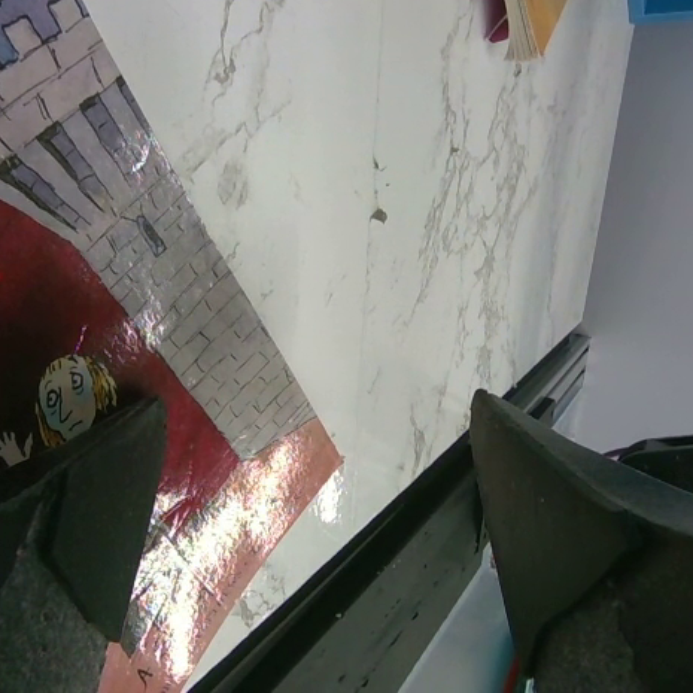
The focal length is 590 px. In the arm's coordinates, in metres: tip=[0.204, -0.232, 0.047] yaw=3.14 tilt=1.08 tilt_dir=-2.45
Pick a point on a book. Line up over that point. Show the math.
Book: at (546, 6)
Spot straight below the gripper: (221, 385)
Error right in the image ≈ 0.212 m
Error up in the image ≈ 0.136 m
Image right, in the arm's axes = (cos(yaw), sin(yaw)) = (cos(3.14), sin(3.14)) = (-1.000, 0.002)
Image up, in the arm's axes = (-sin(yaw), cos(yaw)) = (-0.002, -1.000)
Move = error right × image right + error up × image up = 0.212 × (-1.000, 0.002) + 0.136 × (-0.002, -1.000) = (-0.212, -0.136) m
Target = tip + move = (0.204, -0.232) + (-0.212, -0.136) = (-0.008, -0.368) m
Distance to move = √((-0.212)² + (-0.136)²) = 0.252 m
Lined up to begin with (within 0.02 m)? 0.252 ≥ 0.02, so no
